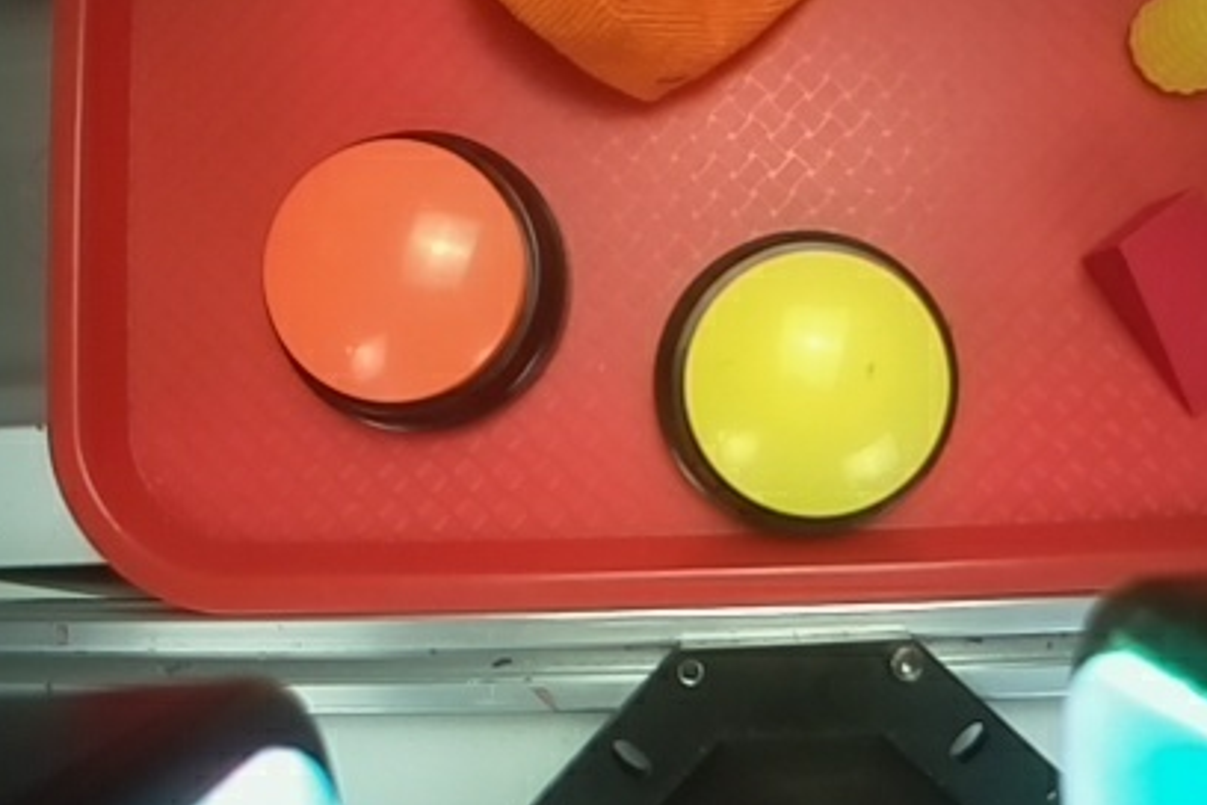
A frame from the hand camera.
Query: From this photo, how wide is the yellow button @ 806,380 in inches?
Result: 3.1 in
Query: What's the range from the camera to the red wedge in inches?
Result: 11.0 in
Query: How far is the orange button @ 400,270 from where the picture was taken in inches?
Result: 9.8 in
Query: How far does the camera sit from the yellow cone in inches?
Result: 10.7 in
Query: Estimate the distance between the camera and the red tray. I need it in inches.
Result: 10.6 in
